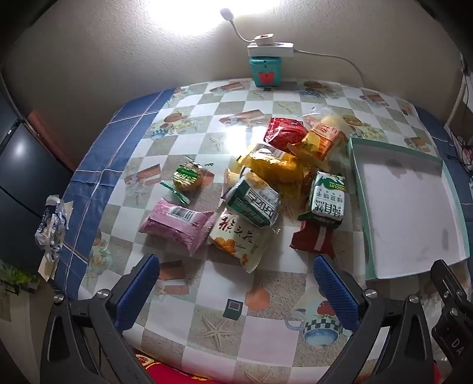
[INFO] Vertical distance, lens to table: 23.3 cm
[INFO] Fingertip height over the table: 10.3 cm
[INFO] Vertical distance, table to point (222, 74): 1.9 cm
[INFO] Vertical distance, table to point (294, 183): 1.7 cm
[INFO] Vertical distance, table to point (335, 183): 4.8 cm
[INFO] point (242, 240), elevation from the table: 1.9 cm
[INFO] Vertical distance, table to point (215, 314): 0.0 cm
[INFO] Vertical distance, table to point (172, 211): 3.6 cm
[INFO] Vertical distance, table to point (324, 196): 5.0 cm
